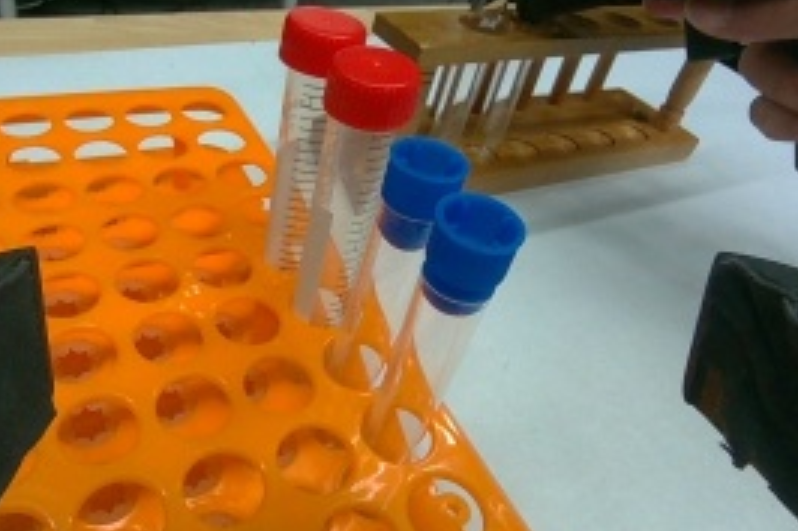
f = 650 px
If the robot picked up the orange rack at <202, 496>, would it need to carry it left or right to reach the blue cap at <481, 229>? Right.
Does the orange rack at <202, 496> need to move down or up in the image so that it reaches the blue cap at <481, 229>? Up.
